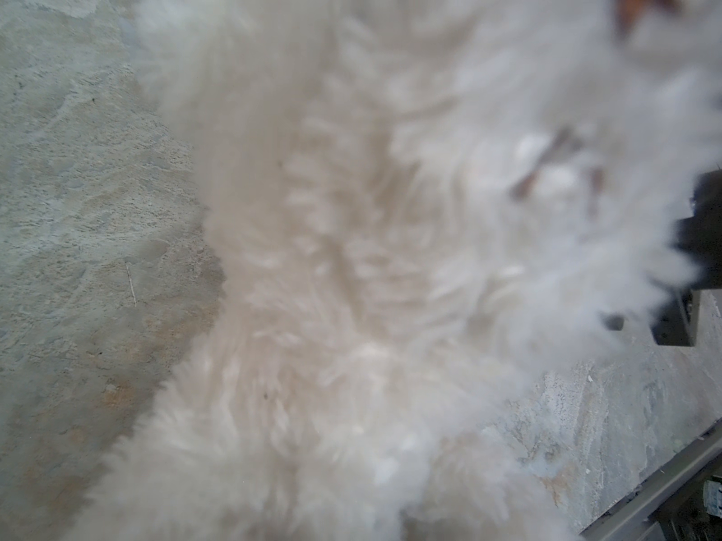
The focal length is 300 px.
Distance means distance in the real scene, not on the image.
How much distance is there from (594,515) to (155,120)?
0.462 metres

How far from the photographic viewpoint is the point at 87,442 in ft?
0.407

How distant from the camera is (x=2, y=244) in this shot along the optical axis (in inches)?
5.03

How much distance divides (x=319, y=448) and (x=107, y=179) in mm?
190

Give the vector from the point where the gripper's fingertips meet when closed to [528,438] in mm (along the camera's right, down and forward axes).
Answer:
(154, 79, 183)

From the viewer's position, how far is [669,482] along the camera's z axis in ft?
1.148

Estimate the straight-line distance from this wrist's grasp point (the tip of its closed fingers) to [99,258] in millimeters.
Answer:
155

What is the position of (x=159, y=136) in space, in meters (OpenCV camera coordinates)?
(-0.130, -0.080, 0.183)

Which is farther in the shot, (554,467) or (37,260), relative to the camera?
(554,467)

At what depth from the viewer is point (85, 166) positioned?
0.513 feet

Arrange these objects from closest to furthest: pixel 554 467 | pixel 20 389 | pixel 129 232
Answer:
1. pixel 20 389
2. pixel 129 232
3. pixel 554 467

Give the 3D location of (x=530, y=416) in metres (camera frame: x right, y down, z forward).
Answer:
(0.147, 0.121, 0.282)

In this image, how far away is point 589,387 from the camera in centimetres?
33.6

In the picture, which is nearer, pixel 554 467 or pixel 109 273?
pixel 109 273

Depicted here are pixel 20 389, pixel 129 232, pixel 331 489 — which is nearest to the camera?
pixel 331 489

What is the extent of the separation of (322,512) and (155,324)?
14.3 cm

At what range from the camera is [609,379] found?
35.9 centimetres

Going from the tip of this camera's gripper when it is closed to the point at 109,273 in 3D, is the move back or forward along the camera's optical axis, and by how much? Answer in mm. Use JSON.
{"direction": "forward", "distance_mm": 58}

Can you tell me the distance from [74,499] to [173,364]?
67 mm

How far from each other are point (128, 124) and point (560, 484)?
42.0 centimetres

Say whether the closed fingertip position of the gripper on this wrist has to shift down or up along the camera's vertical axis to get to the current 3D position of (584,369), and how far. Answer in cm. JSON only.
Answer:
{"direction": "down", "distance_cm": 4.1}

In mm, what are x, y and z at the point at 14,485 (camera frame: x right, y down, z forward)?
(-152, 88, 107)

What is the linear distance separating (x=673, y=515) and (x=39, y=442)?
1.710ft

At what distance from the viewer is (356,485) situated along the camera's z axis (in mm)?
63

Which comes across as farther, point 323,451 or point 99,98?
point 99,98

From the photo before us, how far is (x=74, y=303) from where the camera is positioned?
0.136 meters

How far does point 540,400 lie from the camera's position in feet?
0.965
